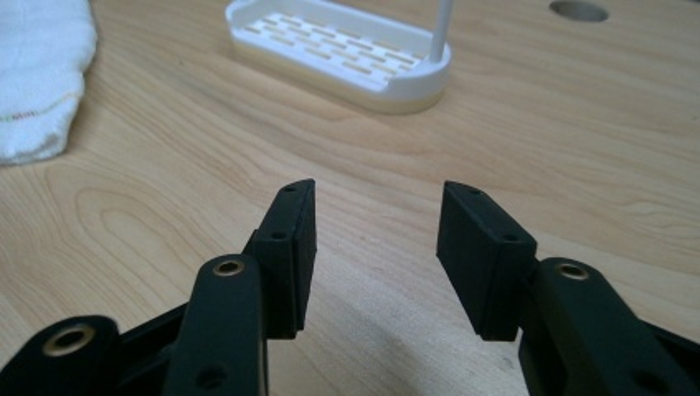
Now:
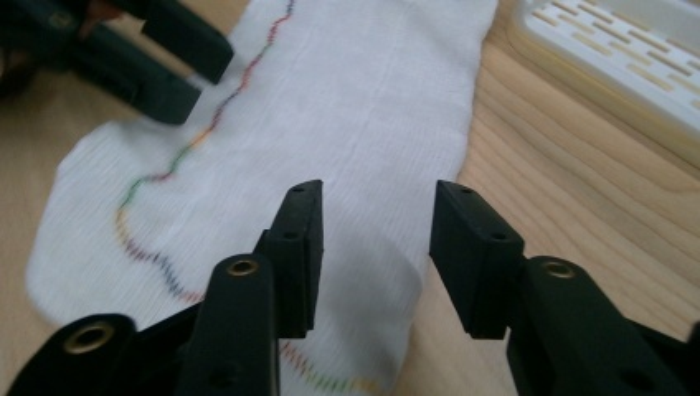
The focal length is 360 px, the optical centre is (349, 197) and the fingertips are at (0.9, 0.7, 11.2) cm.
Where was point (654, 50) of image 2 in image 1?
[325, 37]
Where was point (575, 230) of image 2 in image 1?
[259, 158]
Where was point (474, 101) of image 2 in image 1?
[193, 90]
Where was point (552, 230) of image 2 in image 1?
[242, 162]
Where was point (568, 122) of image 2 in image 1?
[269, 93]
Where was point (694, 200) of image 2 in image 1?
[348, 123]
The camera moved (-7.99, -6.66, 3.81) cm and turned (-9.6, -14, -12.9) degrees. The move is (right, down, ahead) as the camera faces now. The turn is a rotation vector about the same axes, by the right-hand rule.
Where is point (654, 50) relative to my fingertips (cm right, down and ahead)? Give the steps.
In image 1: (325, 37)
Lens distortion: small
Corrected for the turn = (325, 37) rotated by (9.6, 14, 12.9) degrees = (464, -38)
Parallax in x = 464 - 654 = -190 px
Pixels from centre = 464 - 349 = 115 px
Depth = (focal length * move right - pixels from centre * move ahead) / parallax = (360 * (-7.99) - 115 * 3.81) / (-190) = (-2876.4 - 438.15) / (-190) = -3314.55 / (-190) = 17.4 cm
Right of the camera ≈ 14.9 cm
Down from the camera ≈ -7.2 cm
Offset = (right, down, depth) - fingertips = (14.9, -7.2, 17.4) - (0.9, 0.7, 11.2) = (14.0, -7.9, 6.2) cm
Between the fingers? no
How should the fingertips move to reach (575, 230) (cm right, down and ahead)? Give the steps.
In image 1: (259, 158)
Lens distortion: small
Corrected for the turn = (259, 158) rotated by (9.6, 14, 12.9) degrees = (365, 88)
Parallax in x = 365 - 575 = -210 px
Pixels from centre = 365 - 349 = 16 px
Depth = (focal length * move right - pixels from centre * move ahead) / parallax = (360 * (-7.99) - 16 * 3.81) / (-210) = (-2876.4 - 60.96) / (-210) = -2937.36 / (-210) = 14.0 cm
Right of the camera = (x - centre x) * depth / focal length = (575 - 349) * 14.0 / 360 = 8.8 cm
Down from the camera = (y - centre y) * depth / focal length = (230 - 197) * 14.0 / 360 = 1.3 cm
Offset = (right, down, depth) - fingertips = (8.8, 1.3, 14.0) - (0.9, 0.7, 11.2) = (7.9, 0.6, 2.8) cm
Between the fingers? no
